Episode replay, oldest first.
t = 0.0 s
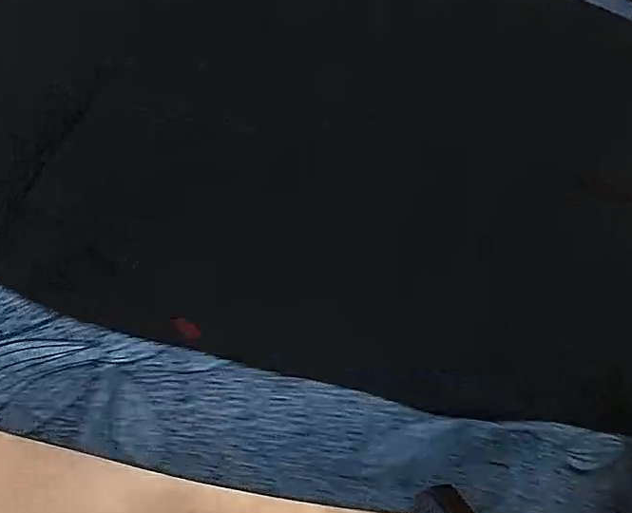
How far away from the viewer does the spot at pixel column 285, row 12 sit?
About 0.275 m.
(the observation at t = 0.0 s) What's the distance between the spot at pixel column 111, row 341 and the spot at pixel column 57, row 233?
About 0.045 m.
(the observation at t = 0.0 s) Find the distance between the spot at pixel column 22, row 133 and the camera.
About 0.204 m.
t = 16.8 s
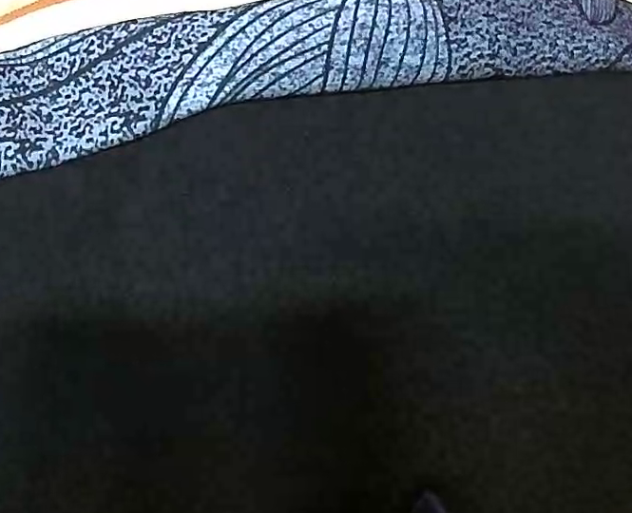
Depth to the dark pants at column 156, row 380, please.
About 0.114 m.
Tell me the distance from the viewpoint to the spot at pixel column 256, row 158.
About 0.134 m.
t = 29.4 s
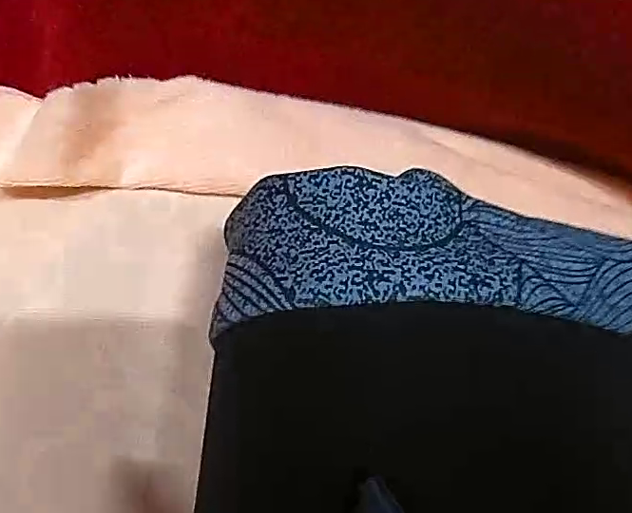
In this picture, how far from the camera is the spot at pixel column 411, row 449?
About 0.127 m.
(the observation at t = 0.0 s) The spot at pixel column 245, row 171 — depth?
About 0.236 m.
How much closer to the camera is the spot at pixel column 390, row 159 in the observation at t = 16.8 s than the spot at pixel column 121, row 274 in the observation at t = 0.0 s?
0.066 m.
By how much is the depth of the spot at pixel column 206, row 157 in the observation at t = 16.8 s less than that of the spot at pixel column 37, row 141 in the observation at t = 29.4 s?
0.054 m.
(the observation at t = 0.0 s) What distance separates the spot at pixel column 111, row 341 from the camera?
About 0.201 m.
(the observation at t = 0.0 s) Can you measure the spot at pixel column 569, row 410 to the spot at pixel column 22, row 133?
About 0.275 m.
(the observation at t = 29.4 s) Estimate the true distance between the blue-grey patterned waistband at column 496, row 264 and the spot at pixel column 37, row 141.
About 0.154 m.
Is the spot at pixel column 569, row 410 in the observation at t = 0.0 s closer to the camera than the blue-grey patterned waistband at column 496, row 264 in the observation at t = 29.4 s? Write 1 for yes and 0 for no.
0
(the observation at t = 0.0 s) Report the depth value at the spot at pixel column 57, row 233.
About 0.201 m.
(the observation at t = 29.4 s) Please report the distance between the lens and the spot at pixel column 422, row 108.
About 0.223 m.
